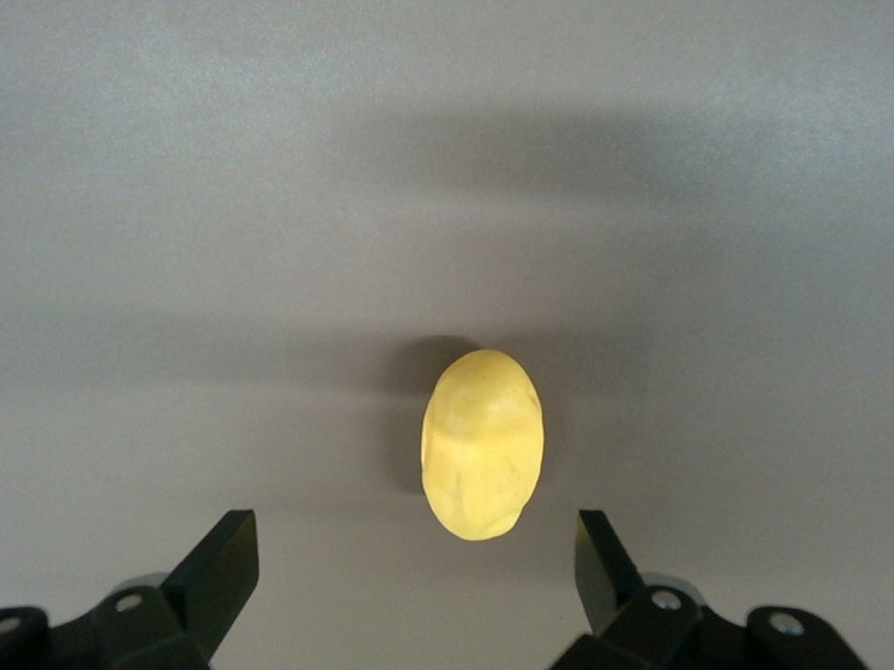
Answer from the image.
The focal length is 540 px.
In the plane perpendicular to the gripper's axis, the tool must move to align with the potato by 2.2 centimetres to the right and 1.8 centimetres up.
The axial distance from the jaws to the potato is 4.9 centimetres.
